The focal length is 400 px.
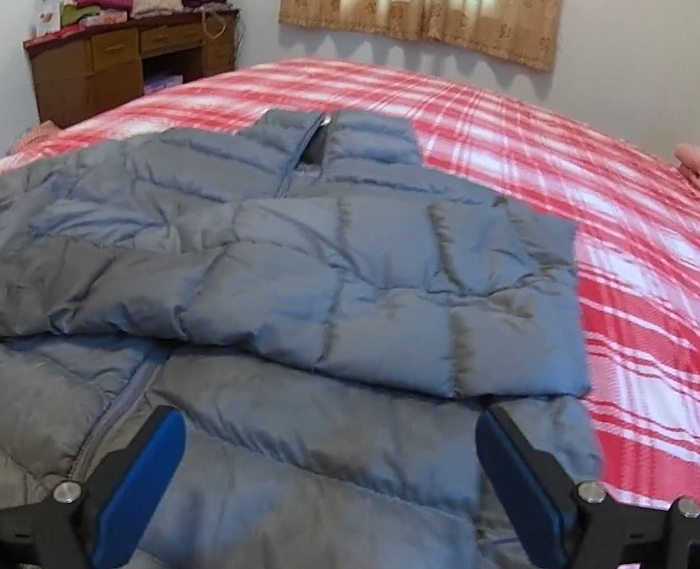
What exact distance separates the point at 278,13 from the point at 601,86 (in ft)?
6.043

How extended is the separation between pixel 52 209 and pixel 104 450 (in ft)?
0.606

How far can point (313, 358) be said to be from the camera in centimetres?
18.3

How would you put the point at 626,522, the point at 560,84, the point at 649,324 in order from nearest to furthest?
the point at 626,522, the point at 649,324, the point at 560,84

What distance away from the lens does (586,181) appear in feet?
1.794

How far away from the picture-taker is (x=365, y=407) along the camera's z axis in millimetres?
177

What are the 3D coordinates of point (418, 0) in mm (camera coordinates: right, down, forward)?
(366, -1445, 1613)

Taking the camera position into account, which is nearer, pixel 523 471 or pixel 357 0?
pixel 523 471

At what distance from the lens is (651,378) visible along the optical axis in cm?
22.9

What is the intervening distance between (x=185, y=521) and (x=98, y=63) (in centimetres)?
182.9

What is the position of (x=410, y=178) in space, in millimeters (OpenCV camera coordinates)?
(54, -93, 335)

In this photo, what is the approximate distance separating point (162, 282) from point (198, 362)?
0.168ft

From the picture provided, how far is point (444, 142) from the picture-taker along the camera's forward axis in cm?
56.2

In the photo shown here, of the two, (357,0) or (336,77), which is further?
(357,0)

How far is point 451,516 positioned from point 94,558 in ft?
0.471

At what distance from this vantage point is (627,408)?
0.676 feet

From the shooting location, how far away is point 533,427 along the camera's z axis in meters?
0.171

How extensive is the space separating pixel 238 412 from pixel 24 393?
120 millimetres

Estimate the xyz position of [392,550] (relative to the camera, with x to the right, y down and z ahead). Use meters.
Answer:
(0.018, 0.105, 0.130)

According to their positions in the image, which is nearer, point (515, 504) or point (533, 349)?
point (515, 504)

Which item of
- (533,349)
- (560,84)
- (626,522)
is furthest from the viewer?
(560,84)

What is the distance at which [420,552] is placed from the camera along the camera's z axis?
0.132 metres

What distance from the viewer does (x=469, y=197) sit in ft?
1.132
